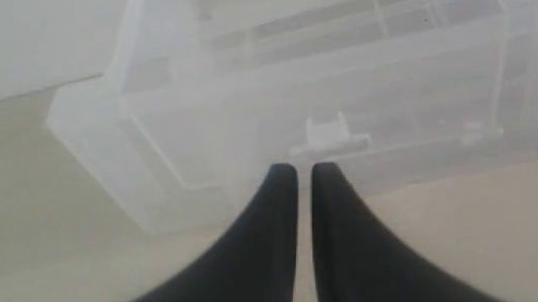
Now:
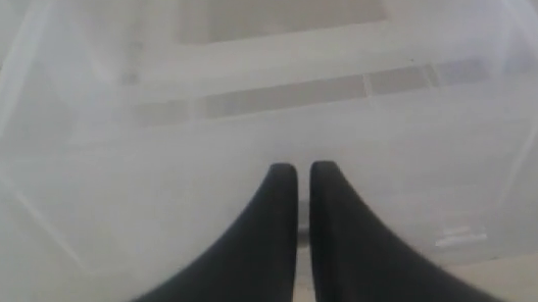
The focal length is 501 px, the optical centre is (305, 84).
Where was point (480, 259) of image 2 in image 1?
[503, 161]
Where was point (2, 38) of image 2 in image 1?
[87, 54]
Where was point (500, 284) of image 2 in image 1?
[522, 177]
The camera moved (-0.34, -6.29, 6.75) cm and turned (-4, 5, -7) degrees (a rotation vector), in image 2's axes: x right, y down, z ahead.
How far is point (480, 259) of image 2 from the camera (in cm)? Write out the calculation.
Match in image 1: (503, 161)
Lens distortion: small
Without the rotation = (503, 161) rotated by (4, -5, 7) degrees = (444, 144)
Shift in y = 144 - 259 = -115 px
Pixels from centre = 144 - 84 = 60 px
Depth = (focal length * move down - pixels from centre * move ahead) / shift = (501 * (-6.29) - 60 * 6.75) / (-115) = (-3151.29 - 405) / (-115) = -3556.29 / (-115) = 30.9 cm
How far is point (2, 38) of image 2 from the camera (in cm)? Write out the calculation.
Match in image 1: (87, 54)
Lens distortion: small
Without the rotation = (87, 54) rotated by (4, -5, 7) degrees = (39, -14)
Shift in y = -14 - 38 = -52 px
Pixels from centre = -14 - 84 = -98 px
Depth = (focal length * move down - pixels from centre * move ahead) / shift = (501 * (-6.29) - (-98) * 6.75) / (-52) = (-3151.29 - (-661.5)) / (-52) = -2489.79 / (-52) = 47.9 cm
